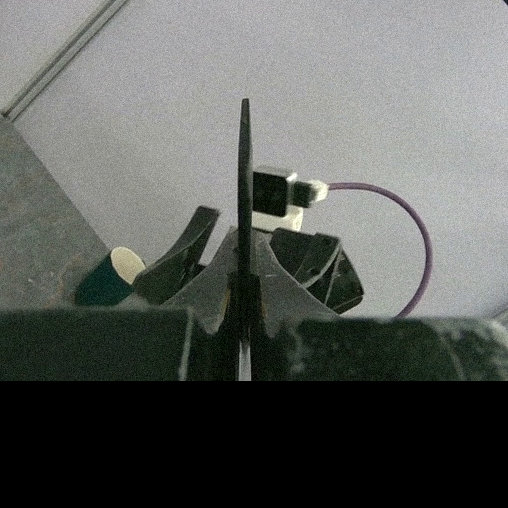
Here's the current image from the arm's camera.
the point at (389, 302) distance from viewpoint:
0.810 m
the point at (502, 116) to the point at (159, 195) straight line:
0.724 m
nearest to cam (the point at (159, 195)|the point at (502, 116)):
the point at (502, 116)
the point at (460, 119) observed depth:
0.750 m
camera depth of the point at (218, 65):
0.819 m
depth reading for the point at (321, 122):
0.795 m
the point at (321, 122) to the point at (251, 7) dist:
0.280 m
